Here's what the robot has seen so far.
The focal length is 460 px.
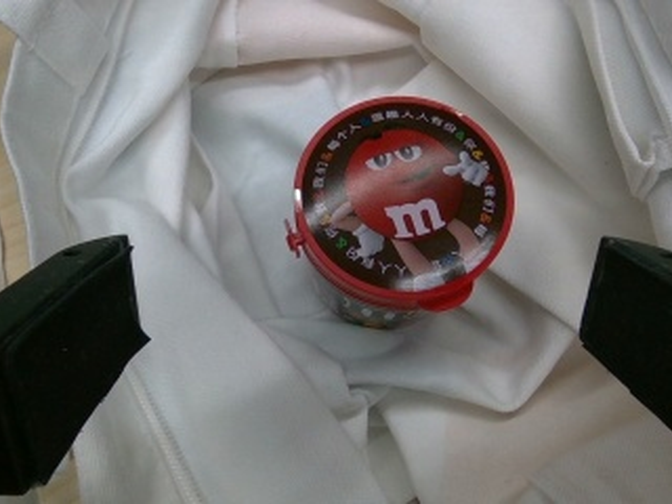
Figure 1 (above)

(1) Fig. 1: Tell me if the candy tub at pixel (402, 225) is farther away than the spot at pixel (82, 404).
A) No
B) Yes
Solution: B
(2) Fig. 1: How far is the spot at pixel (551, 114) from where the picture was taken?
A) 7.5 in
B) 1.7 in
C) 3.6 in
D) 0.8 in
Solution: A
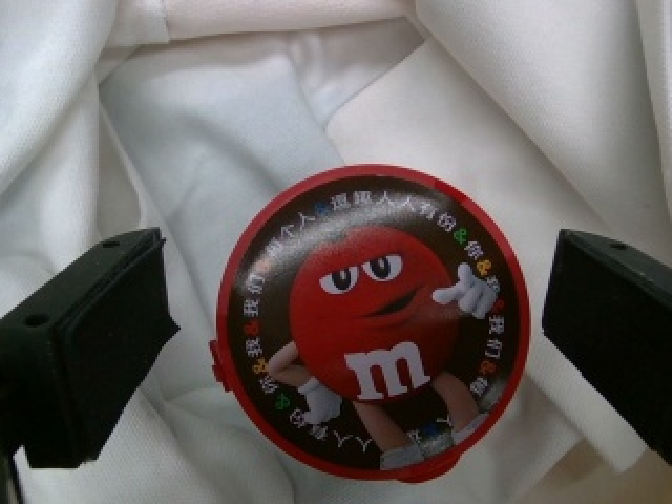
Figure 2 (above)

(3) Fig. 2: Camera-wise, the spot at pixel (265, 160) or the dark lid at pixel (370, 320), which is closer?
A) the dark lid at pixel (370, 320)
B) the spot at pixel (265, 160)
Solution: A
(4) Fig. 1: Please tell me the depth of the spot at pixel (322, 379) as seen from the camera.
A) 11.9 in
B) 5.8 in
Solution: B
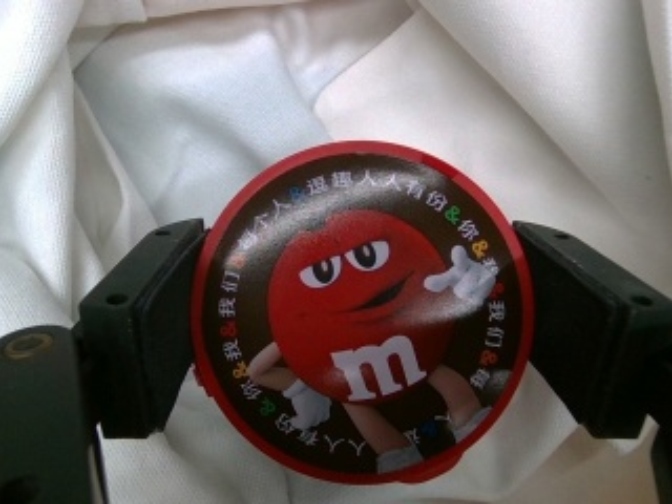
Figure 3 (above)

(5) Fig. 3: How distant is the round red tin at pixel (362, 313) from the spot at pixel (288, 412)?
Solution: 0.8 in
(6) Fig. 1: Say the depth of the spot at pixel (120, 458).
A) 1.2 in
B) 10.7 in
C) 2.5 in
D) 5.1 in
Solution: D
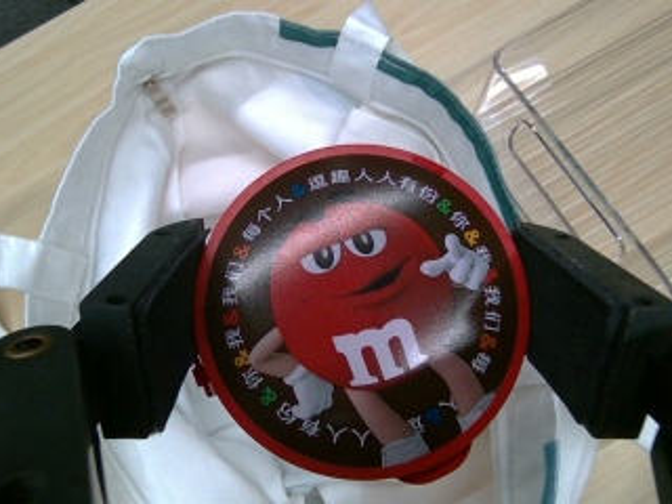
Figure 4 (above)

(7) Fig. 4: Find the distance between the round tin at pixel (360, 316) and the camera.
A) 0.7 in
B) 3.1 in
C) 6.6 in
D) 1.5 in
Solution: B
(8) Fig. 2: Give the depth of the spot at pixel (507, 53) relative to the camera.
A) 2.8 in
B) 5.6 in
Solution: B
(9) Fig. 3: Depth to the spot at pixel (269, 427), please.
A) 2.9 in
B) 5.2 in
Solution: A
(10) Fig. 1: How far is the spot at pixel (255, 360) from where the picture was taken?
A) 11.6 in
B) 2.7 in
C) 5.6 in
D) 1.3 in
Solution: C
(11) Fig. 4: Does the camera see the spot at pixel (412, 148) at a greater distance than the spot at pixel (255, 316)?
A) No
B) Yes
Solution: B
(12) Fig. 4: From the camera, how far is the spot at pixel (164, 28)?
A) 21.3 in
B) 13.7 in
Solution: B
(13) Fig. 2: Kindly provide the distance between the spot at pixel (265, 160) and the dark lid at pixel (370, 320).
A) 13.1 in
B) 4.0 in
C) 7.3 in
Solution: B
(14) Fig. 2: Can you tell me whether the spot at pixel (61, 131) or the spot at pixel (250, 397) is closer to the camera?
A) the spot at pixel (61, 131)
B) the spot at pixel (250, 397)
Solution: B
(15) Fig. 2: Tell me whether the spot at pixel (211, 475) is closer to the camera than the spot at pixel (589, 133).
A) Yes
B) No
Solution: A
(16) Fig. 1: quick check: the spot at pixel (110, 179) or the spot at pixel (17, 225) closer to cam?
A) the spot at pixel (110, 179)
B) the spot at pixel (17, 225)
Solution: A
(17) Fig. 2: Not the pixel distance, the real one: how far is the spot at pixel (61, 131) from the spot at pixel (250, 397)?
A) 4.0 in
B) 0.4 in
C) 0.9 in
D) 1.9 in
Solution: A
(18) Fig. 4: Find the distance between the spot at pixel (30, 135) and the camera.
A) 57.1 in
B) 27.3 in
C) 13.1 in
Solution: C
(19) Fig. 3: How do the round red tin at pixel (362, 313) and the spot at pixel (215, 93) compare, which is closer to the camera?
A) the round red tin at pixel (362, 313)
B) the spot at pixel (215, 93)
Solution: A
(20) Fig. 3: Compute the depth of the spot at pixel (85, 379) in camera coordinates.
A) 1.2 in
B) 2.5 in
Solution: B
